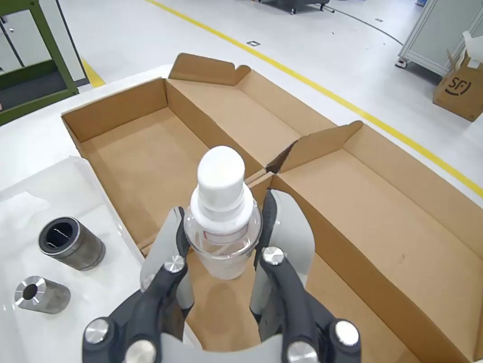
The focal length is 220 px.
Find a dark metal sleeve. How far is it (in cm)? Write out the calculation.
Pixel: (72, 245)
Edges: (43, 228), (103, 258)
Apparent size = sqrt((103 - 43)^2 + (258 - 228)^2) = 67 px
True size: about 8.2 cm
Distance from the camera = focal length * true size / apparent size = 220 * 8.2 / 67 = 26.9 cm
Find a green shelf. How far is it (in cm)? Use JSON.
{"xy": [45, 37], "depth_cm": 61.4}
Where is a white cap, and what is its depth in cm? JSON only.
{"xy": [220, 191], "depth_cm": 7.8}
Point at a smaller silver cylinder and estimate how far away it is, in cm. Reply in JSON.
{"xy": [42, 295], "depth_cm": 23.4}
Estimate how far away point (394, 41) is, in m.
2.338
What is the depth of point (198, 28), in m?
2.174
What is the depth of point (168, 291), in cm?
7.8
